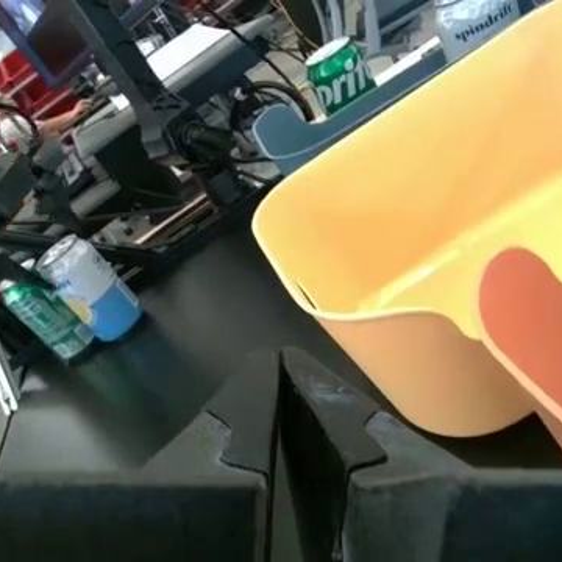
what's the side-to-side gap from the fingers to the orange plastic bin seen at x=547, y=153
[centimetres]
right 22.2
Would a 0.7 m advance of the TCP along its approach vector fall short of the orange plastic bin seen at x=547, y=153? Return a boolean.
False
